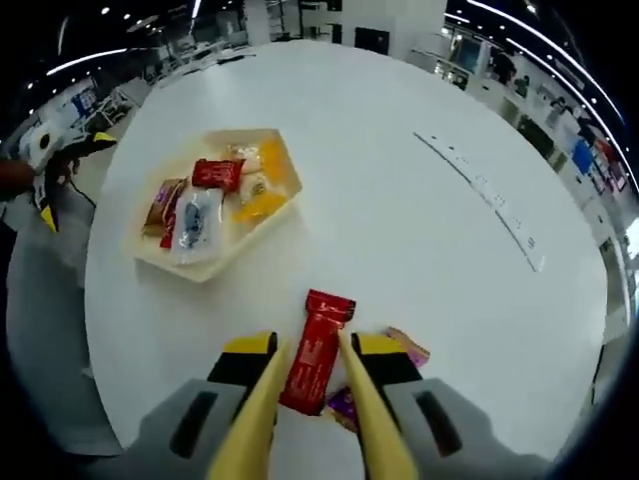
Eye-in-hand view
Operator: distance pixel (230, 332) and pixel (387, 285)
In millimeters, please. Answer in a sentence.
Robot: Taking depth into account, pixel (230, 332) and pixel (387, 285) are 137mm apart.
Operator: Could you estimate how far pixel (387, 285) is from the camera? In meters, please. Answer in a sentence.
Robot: From the lens, pixel (387, 285) is about 0.170m away.
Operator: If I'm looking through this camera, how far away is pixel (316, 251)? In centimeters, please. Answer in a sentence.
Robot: The distance from the camera to pixel (316, 251) is 18.6cm.
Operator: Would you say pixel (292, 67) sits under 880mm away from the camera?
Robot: Yes.
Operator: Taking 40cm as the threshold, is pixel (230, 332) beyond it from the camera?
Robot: No.
